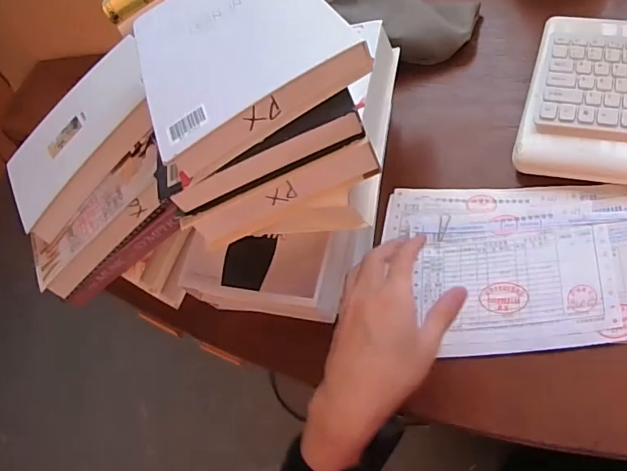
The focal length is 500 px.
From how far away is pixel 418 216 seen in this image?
47.9cm

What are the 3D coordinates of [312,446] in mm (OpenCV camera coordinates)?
(-10, 144, 325)

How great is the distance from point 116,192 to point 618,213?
49.6 centimetres

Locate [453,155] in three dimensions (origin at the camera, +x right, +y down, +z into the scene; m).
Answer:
(0.150, -0.086, 0.515)

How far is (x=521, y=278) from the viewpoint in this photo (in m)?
0.41

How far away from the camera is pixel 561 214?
0.41m

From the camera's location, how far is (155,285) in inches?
21.48

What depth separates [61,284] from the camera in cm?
48.6

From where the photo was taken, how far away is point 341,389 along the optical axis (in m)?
0.32

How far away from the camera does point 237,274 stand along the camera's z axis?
0.45 m

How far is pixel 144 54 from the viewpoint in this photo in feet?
1.35

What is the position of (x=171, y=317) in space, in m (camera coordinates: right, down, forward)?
(-0.187, 0.105, 0.619)

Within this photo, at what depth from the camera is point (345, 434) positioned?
1.041ft
